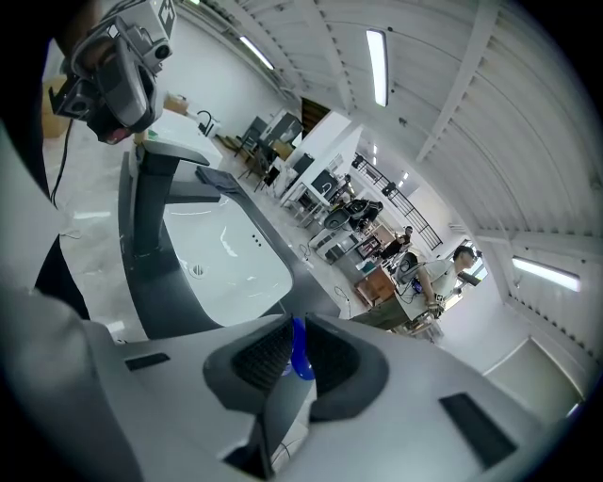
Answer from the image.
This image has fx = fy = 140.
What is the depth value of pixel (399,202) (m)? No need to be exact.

6.64 m

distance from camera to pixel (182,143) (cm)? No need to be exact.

89 cm

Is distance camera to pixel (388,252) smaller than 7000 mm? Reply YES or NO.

YES

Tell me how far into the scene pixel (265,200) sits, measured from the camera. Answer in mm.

2840 mm

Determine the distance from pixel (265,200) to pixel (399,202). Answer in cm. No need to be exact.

729 cm

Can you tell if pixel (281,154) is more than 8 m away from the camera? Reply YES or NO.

NO

